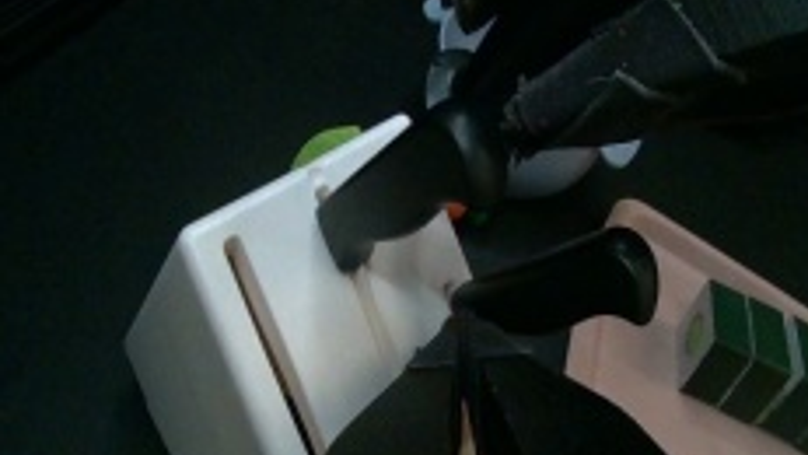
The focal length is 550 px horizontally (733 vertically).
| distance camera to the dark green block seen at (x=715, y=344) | 28.9 cm |
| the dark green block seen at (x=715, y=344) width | 3.8 cm |
